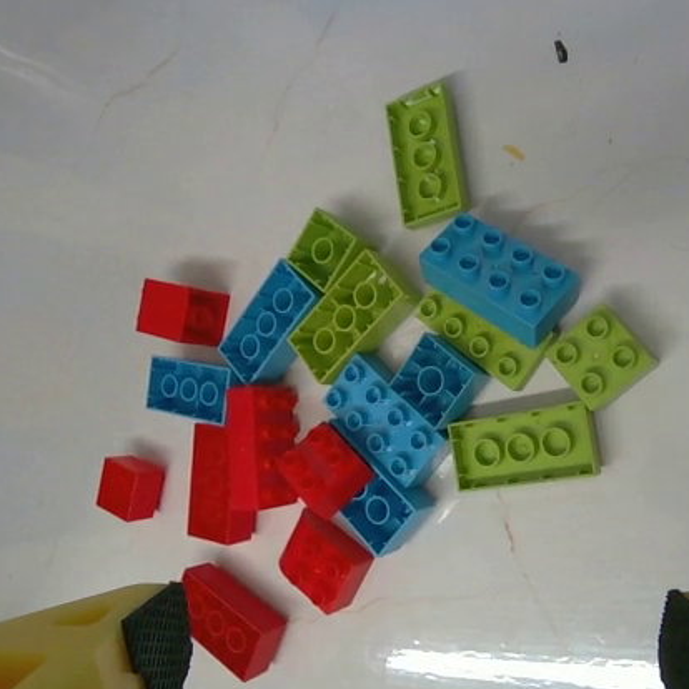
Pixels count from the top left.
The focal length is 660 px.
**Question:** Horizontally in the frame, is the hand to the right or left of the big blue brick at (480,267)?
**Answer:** Left

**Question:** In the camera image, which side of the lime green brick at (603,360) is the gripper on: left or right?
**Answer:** Left

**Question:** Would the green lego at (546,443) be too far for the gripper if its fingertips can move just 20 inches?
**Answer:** No

